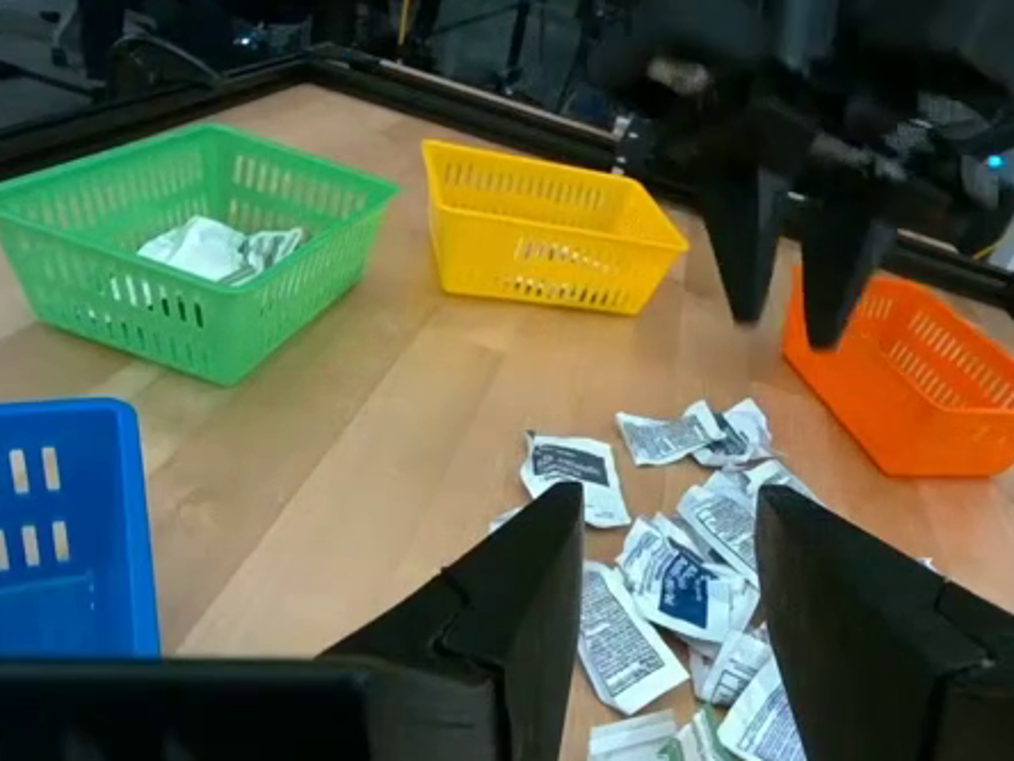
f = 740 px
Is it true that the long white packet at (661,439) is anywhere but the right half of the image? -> No.
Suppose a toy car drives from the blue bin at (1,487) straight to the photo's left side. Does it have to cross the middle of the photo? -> No.
